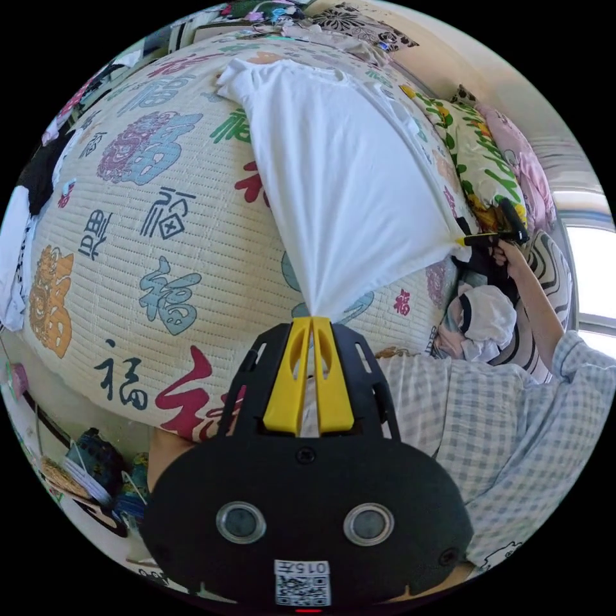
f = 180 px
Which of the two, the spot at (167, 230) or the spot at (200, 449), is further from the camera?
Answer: the spot at (167, 230)
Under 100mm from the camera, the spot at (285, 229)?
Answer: no
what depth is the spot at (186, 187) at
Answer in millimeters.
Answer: approximately 173mm
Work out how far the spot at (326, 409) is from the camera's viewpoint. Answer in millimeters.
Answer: approximately 65mm
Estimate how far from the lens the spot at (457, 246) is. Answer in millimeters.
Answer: approximately 386mm
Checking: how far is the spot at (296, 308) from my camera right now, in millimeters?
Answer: approximately 248mm
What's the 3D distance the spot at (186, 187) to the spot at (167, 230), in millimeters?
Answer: approximately 66mm
